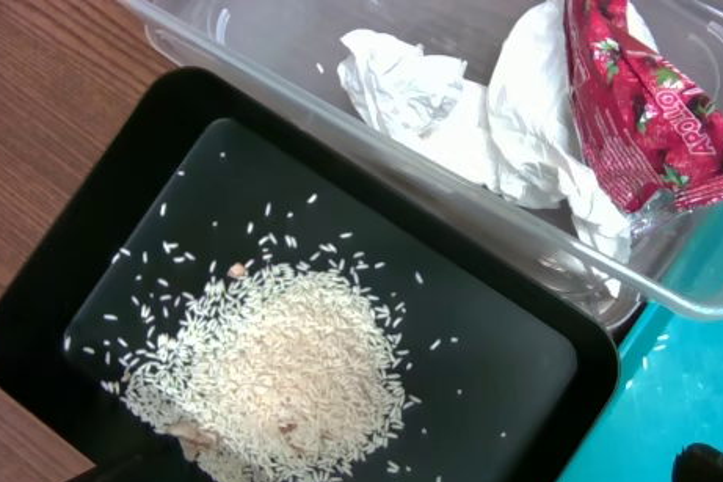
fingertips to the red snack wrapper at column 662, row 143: 95 millimetres to the right, 32 millimetres up, 143 millimetres forward.
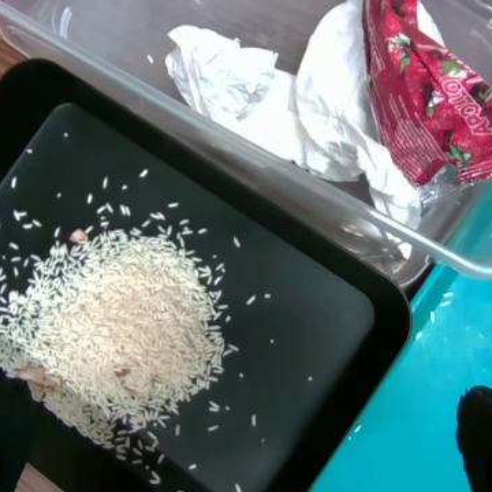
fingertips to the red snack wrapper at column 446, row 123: 94 millimetres to the right, 33 millimetres up, 144 millimetres forward.
